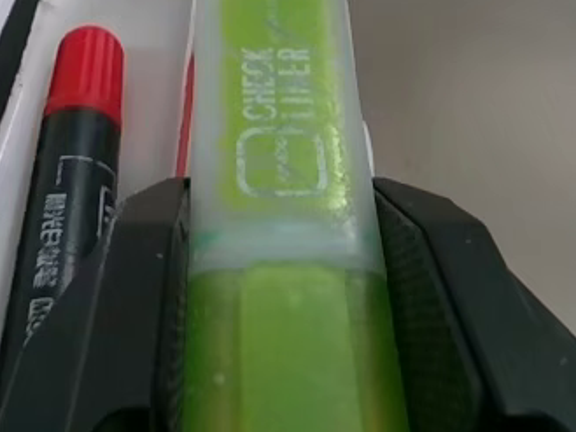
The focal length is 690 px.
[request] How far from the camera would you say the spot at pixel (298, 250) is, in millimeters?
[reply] 84 mm
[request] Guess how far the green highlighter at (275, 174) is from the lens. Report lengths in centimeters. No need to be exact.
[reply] 9 cm
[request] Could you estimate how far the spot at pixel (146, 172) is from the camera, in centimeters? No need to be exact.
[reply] 15 cm
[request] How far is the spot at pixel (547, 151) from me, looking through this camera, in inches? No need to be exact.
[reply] 7 in
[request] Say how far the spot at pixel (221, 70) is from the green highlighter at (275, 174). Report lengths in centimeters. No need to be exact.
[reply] 2 cm
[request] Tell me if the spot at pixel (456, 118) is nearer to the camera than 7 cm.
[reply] No
